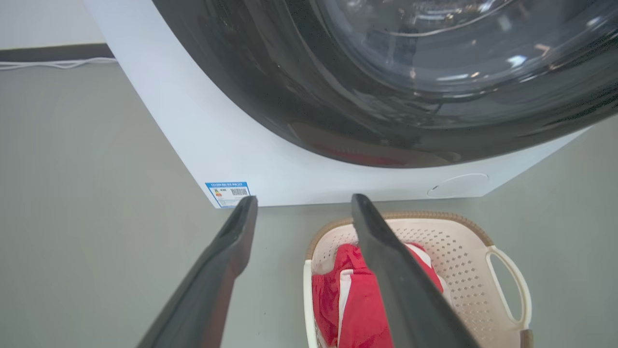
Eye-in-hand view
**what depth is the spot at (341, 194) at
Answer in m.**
0.50 m

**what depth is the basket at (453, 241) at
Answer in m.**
0.40 m

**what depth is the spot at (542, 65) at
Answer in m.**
0.23 m

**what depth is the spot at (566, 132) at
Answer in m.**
0.26 m

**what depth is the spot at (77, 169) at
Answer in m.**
0.57 m

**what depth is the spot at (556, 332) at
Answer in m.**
0.43 m

